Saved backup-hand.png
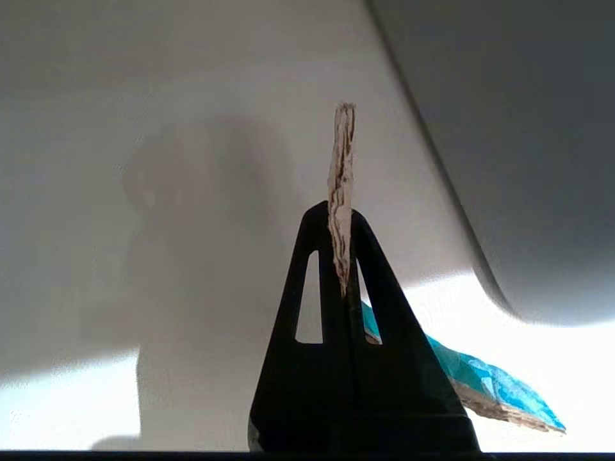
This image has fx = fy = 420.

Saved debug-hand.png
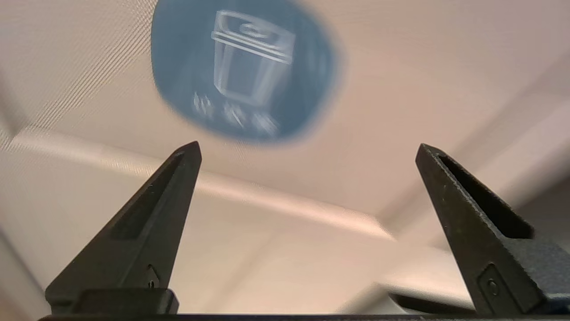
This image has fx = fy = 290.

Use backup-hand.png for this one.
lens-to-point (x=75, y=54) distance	239 millimetres
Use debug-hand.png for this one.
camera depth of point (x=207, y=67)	153 millimetres
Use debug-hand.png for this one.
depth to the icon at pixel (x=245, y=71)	154 millimetres
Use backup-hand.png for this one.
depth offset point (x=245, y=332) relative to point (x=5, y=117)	-32 millimetres
